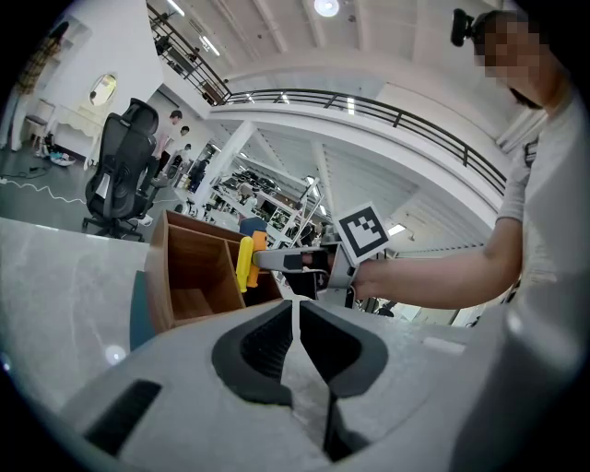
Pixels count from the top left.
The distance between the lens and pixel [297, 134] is 85.9 in.
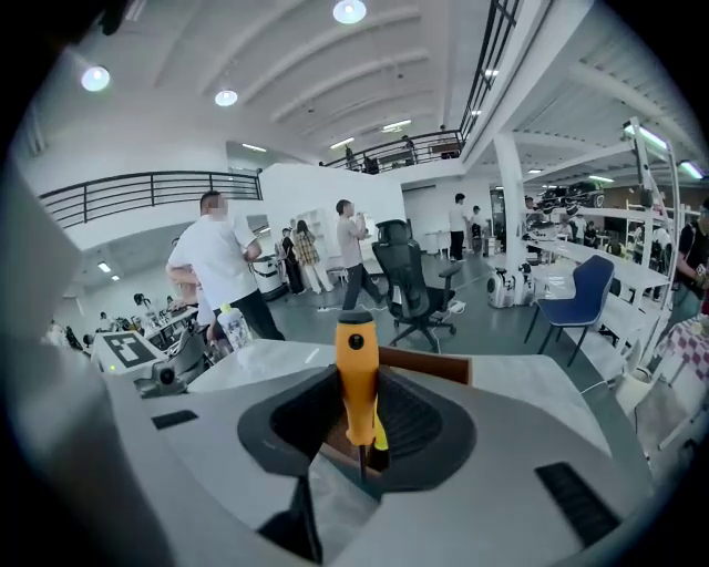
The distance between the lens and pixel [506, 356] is 13.9 in.
